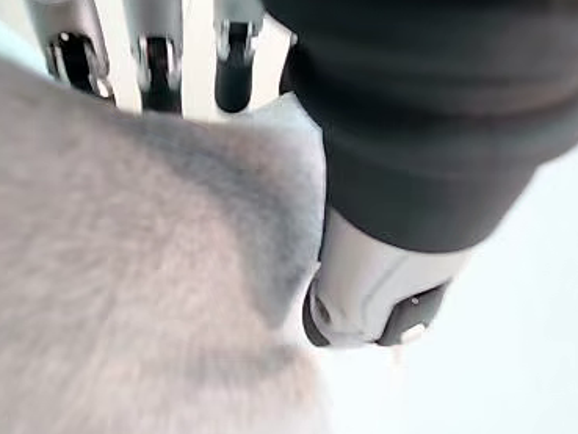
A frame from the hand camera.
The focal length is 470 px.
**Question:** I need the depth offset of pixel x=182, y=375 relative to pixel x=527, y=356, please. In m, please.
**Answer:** -0.540 m.

